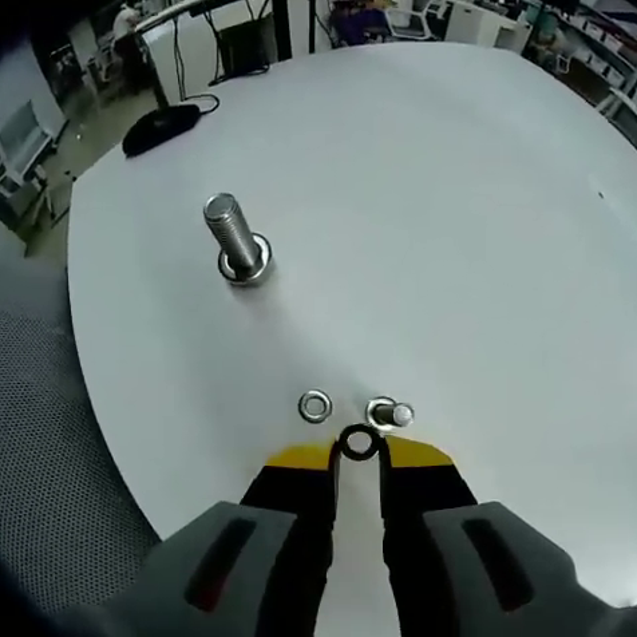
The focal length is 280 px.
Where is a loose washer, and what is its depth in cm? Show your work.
Location: (315, 404)
Edges: (302, 394), (326, 418)
Size in pixels = sqrt((326 - 302)**2 + (418 - 394)**2) = 34 px
True size ~ 1.9 cm
Depth = focal length * true size / size in pixels = 280 * 1.9 / 34 = 15.6 cm
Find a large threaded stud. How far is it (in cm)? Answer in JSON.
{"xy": [232, 233], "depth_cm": 13.6}
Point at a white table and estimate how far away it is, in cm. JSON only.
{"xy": [503, 196], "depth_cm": 21.8}
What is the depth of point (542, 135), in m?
0.273
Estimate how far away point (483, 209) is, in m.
0.210
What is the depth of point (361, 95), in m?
0.267
